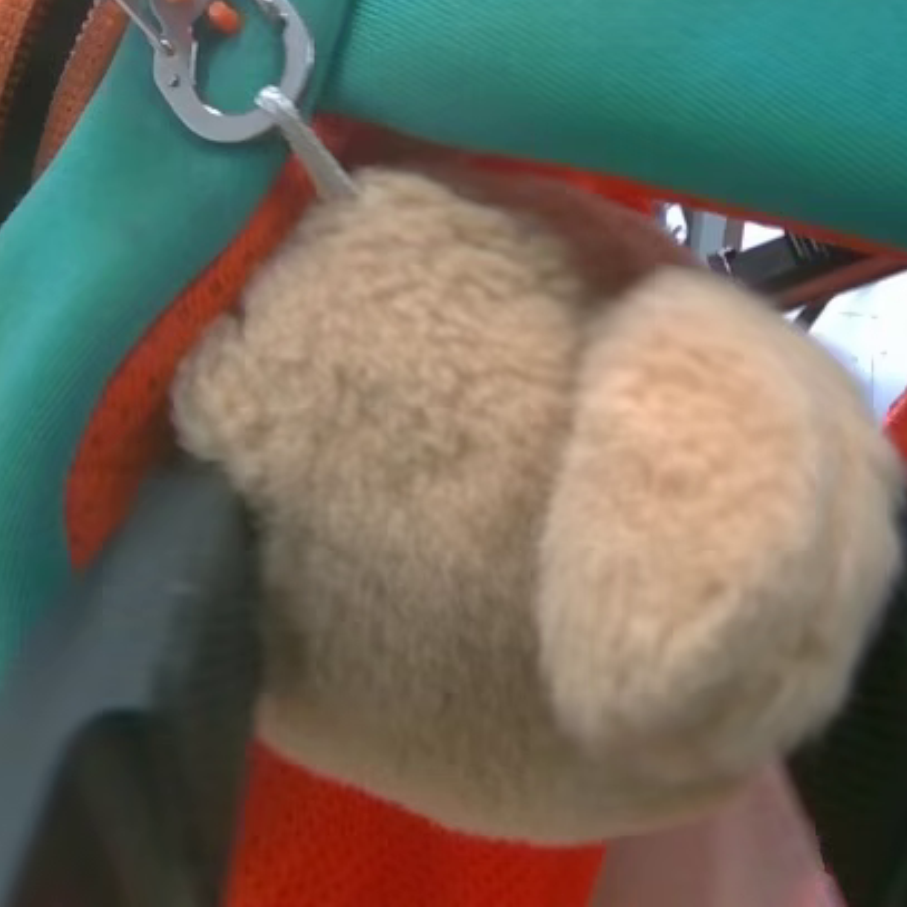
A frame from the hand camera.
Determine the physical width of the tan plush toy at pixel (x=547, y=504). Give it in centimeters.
6 centimeters
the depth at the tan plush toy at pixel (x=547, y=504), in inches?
3 inches
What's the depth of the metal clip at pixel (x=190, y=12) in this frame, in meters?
0.08 meters
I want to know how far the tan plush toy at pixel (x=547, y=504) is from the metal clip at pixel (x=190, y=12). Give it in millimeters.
56 millimeters
